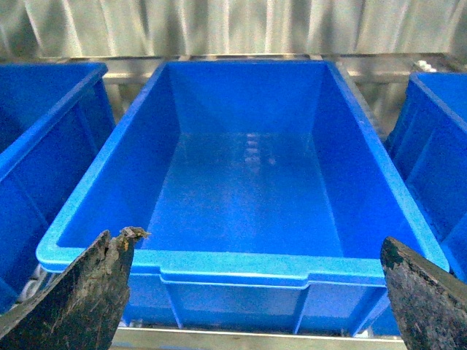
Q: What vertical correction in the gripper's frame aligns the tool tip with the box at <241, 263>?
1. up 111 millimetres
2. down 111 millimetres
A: 2
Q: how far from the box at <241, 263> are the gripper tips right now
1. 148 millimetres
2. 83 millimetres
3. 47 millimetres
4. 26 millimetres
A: 1
